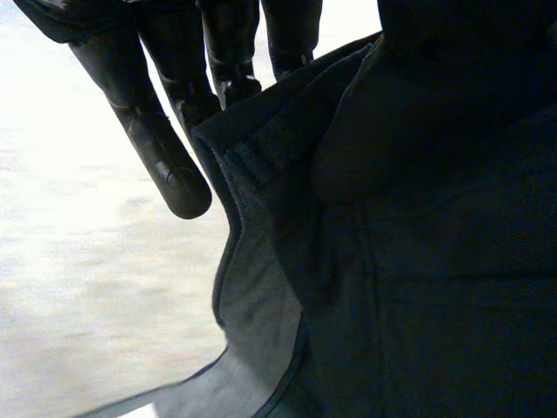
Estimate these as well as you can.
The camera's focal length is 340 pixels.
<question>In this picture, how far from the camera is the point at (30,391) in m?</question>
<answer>0.490m</answer>
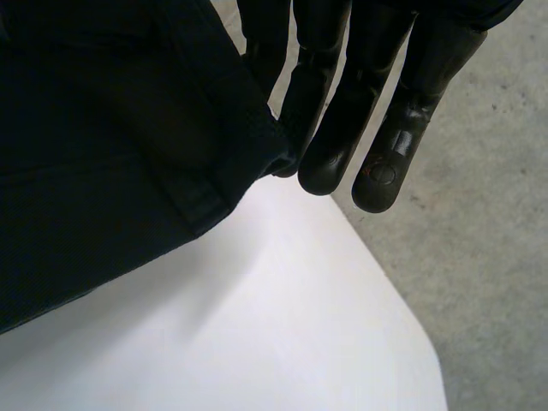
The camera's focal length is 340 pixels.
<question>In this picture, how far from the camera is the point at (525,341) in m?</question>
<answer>0.530m</answer>
